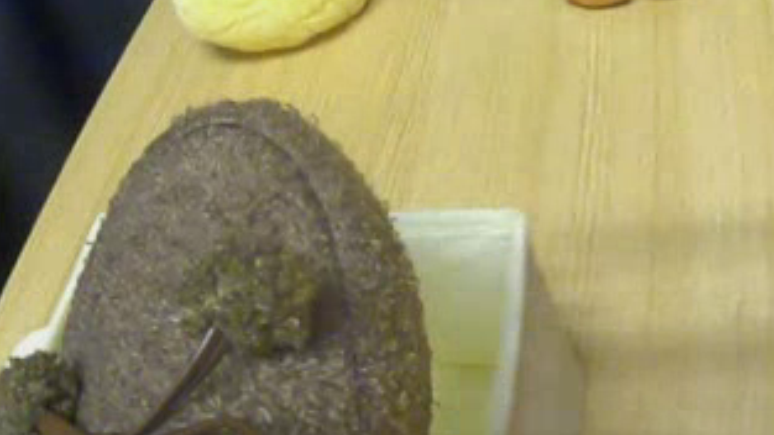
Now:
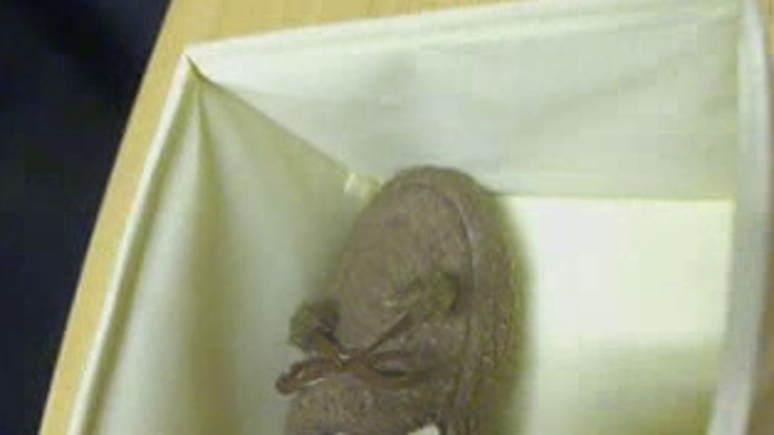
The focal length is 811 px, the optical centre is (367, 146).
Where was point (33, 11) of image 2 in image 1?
out of view
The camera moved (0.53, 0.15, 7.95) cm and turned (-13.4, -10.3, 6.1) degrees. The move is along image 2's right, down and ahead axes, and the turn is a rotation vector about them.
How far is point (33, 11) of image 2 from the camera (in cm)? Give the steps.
Same point in image 1: out of view, so can't triangulate
Depth by eye ≈ 94.4 cm
